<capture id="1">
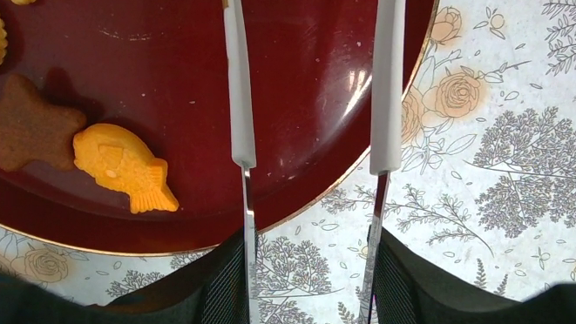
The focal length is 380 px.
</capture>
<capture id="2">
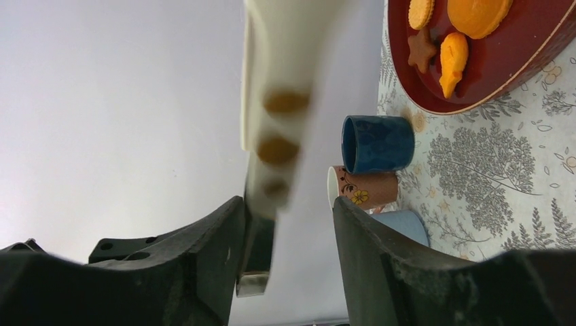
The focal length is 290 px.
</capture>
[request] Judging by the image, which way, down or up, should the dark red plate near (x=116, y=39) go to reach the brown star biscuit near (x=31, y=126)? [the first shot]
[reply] Down.
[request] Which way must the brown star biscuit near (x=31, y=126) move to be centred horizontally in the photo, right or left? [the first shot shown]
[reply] Right.
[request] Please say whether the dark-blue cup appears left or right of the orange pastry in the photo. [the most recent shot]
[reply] Left.
